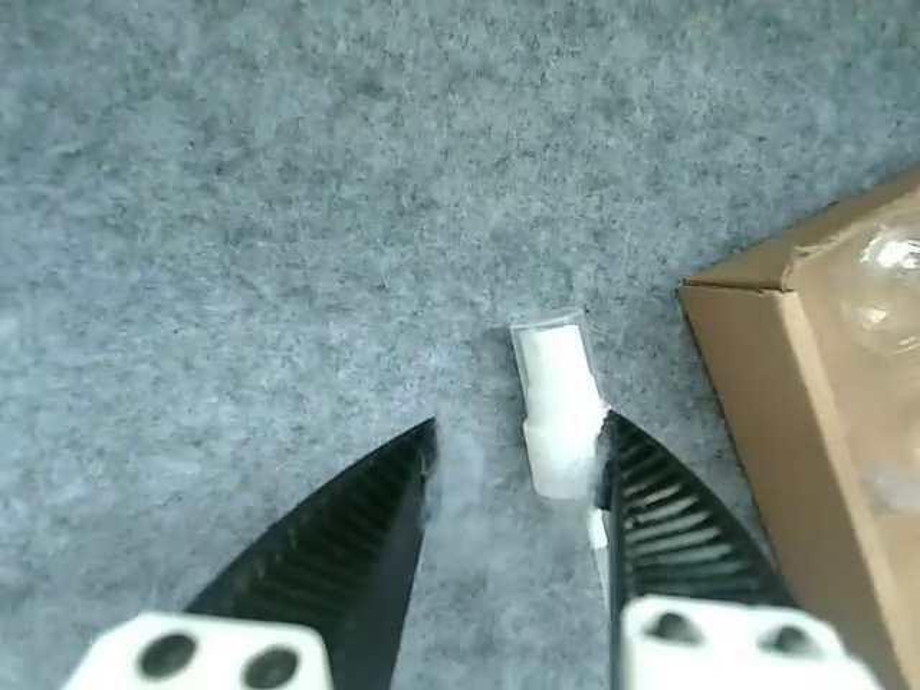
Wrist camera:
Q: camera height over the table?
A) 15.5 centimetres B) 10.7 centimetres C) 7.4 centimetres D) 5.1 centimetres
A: A
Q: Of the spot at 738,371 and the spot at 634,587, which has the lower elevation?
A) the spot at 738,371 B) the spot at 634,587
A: A
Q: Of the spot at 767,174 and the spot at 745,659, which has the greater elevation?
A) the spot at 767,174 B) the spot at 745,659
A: B
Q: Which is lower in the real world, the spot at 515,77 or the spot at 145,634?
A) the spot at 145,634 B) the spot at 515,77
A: B
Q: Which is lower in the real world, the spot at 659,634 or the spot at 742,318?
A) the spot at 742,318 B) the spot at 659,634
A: A
